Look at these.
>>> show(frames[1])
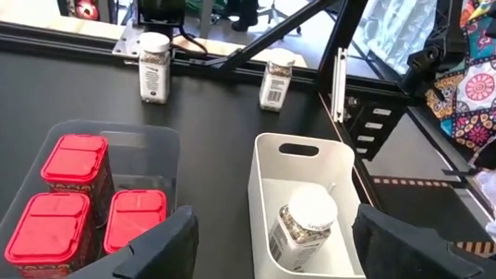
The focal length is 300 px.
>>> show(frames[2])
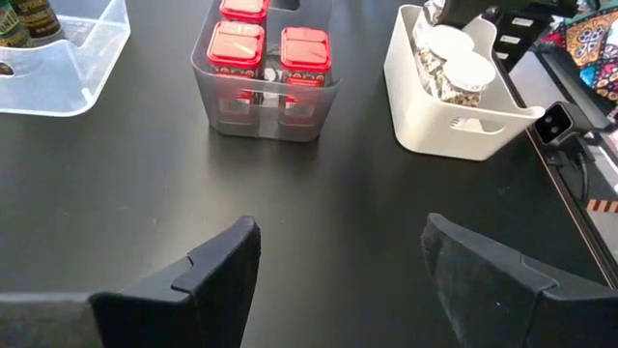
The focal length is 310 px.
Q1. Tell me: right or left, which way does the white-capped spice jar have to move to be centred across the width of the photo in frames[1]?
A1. right

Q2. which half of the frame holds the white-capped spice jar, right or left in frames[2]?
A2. right

